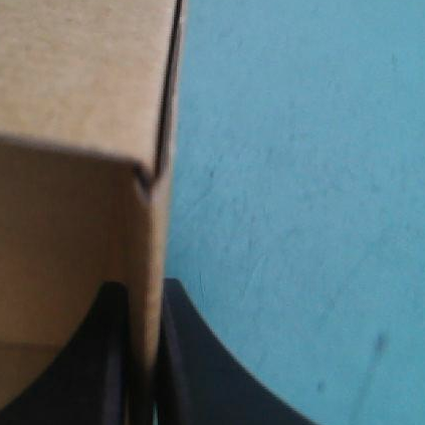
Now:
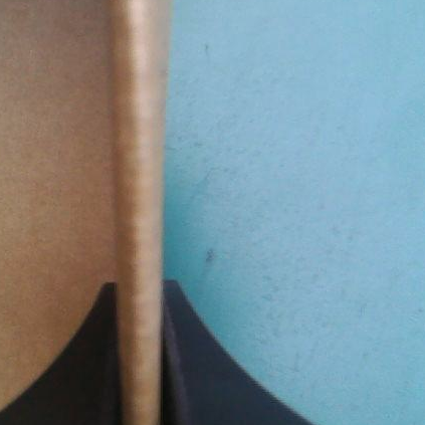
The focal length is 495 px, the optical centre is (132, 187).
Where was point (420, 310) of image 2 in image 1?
out of view
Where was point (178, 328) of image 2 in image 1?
on the gripper
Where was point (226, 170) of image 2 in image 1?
[424, 203]
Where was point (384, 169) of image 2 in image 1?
out of view
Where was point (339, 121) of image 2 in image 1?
out of view
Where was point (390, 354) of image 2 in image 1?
out of view
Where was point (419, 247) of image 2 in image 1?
out of view
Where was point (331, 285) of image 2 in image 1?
out of view
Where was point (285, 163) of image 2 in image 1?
out of view
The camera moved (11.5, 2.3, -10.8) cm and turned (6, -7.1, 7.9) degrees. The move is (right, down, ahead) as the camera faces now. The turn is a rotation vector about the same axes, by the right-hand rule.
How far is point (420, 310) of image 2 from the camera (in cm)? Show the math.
Match in image 1: out of view, so can't triangulate
Estimated depth ≈ 31.5 cm
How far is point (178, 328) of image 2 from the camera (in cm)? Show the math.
Match in image 1: it moves with the camera, so can't triangulate
Estimated depth ≈ 9.6 cm
